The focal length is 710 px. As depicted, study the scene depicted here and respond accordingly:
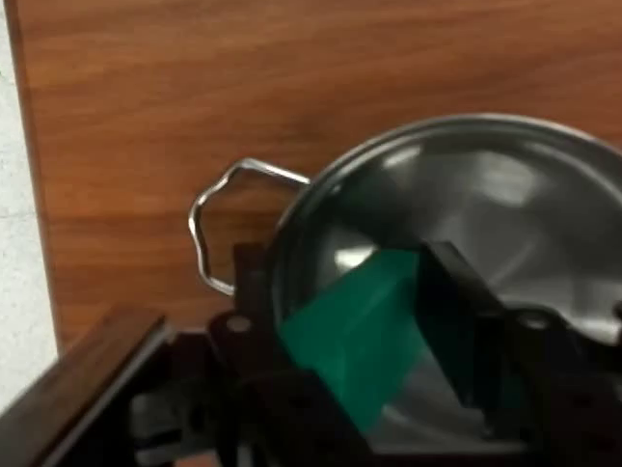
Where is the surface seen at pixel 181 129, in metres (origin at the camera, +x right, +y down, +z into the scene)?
(-0.035, -0.028, 0.188)

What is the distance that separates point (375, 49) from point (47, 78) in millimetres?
87

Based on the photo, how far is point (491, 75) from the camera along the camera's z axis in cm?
18.9

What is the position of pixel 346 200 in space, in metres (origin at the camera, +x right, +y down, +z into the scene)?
(0.009, -0.008, 0.178)

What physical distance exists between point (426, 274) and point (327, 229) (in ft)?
0.10

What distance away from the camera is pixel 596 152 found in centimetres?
17.1

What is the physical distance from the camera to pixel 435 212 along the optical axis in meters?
0.18

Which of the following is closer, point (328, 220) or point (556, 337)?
point (556, 337)

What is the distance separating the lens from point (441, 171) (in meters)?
0.18

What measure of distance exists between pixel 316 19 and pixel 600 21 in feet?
0.23

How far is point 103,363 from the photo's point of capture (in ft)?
0.37

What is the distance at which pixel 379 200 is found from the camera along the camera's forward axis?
0.18 metres

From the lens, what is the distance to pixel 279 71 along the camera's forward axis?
186 millimetres

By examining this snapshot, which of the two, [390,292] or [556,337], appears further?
[390,292]

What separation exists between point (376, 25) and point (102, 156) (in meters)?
0.08

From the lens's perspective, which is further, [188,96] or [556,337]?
[188,96]

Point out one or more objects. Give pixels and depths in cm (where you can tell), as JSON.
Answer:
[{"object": "small metal pot", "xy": [575, 206], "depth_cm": 17.8}, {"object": "green block", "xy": [358, 330]}]

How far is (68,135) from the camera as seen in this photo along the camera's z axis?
0.613ft
